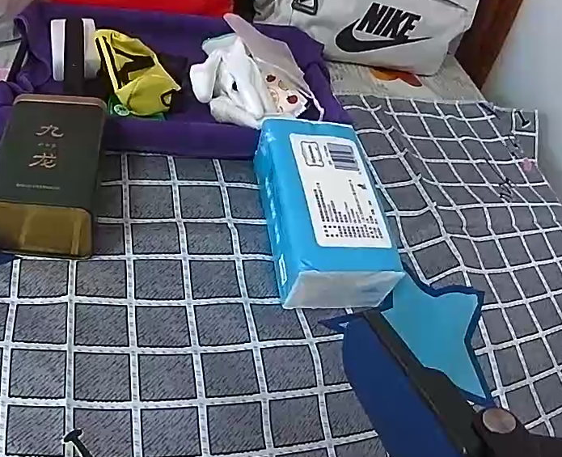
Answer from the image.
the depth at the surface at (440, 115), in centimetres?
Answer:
63.5 centimetres.
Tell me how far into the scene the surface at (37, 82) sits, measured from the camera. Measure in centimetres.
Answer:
44.7 centimetres.
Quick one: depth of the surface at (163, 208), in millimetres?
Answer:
408 millimetres.
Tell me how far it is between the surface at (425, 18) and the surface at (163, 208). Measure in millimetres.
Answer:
453 millimetres.
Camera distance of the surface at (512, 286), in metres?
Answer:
0.472 metres.
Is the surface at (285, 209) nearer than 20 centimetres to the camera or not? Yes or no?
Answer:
No.
